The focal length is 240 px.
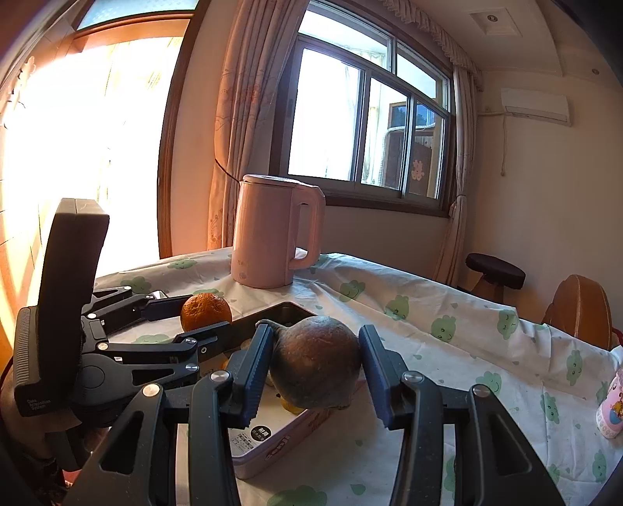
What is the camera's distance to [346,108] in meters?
1.295

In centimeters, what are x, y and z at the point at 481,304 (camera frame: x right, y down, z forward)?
(30.1, 6.5, 34.9)

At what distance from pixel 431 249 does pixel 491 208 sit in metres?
0.822

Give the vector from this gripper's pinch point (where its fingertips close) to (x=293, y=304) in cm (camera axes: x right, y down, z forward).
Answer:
(-3.0, 1.6, 20.7)

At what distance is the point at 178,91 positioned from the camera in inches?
28.69

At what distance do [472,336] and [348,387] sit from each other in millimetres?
334

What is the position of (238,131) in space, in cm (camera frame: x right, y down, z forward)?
(-32.4, -58.4, 86.7)

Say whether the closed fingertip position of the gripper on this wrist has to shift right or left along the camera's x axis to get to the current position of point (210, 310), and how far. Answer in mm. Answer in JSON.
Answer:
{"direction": "left", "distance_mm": 84}

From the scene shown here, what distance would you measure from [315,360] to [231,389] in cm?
3.8

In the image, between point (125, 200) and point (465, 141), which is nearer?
point (125, 200)

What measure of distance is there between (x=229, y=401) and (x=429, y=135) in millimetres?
2405

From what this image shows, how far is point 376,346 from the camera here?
0.313 feet

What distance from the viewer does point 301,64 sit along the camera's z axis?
0.963 meters

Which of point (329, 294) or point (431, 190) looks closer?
point (329, 294)

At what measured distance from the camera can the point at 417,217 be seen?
1.832 metres

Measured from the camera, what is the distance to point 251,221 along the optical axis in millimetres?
433

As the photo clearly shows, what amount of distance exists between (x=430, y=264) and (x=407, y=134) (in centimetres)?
124.9

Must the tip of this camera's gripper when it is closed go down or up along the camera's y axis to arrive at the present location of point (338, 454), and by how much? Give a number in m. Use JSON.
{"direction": "down", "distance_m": 0.131}

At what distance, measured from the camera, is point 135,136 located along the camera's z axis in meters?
0.737

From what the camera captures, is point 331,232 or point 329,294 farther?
point 331,232

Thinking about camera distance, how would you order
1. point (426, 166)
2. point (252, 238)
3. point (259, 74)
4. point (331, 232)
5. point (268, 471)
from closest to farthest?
point (268, 471) < point (252, 238) < point (259, 74) < point (331, 232) < point (426, 166)

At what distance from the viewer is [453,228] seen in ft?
6.599

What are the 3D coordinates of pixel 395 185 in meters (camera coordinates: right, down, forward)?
(0.647, -0.665, 1.757)

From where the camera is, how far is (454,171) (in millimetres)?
1893

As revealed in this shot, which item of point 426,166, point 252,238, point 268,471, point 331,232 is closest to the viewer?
point 268,471

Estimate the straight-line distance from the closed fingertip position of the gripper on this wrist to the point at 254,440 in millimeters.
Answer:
138

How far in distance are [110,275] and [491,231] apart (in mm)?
2731
